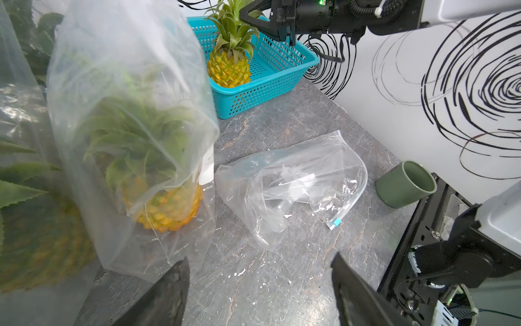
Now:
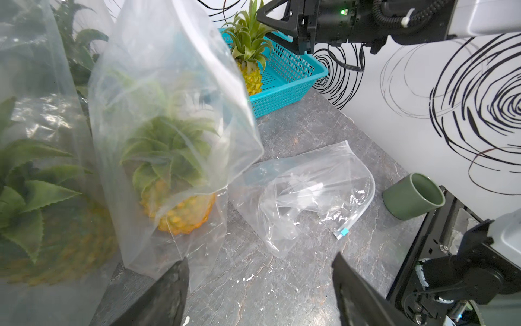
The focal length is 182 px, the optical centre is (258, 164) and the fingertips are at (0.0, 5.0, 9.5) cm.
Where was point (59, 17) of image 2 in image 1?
out of view
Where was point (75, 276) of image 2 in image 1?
[53, 280]
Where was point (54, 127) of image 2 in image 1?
[15, 121]
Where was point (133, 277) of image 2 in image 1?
[119, 277]
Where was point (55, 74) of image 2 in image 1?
[8, 61]
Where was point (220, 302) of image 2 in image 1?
[211, 298]
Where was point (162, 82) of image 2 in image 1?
[130, 70]
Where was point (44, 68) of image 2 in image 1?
out of view
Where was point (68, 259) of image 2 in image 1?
[42, 263]
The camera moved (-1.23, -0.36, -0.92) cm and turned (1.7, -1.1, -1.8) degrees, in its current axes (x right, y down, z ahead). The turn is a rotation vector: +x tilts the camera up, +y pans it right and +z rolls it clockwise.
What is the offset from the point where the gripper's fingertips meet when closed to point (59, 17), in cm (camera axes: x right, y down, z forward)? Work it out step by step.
Same point in image 1: out of view, so can't triangulate
Depth ≈ 14.7 cm
Right of the camera ≈ -16.1 cm
Down from the camera ≈ -11.2 cm
Offset = (right, down, depth) - fingertips = (-16.1, -11.2, 14.7) - (0.0, 5.0, 9.5) = (-16.1, -16.2, 5.2) cm
Would the fingertips close on that exact spot? no
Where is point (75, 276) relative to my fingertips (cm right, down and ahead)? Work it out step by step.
Same point in image 1: (53, 280)
Lens distortion: small
Without the rotation = (53, 280) rotated by (-1.7, 1.1, 1.8) degrees = (53, 279)
Shift in x = 53 - 75 = -22 px
Pixels from centre = 53 - 258 = -205 px
Depth = (focal length × move right - pixels from centre × move ahead) / shift = (182 × (-1.23) - (-205) × (-0.92)) / (-22) = (-223.86 - 188.6) / (-22) = -412.46 / (-22) = 18.7 cm
Right of the camera ≈ -19.0 cm
Down from the camera ≈ 10.8 cm
Offset = (right, down, depth) - fingertips = (-19.0, 10.8, 18.7) - (0.0, 5.0, 9.5) = (-19.0, 5.8, 9.2) cm
Would the fingertips close on that exact spot? no
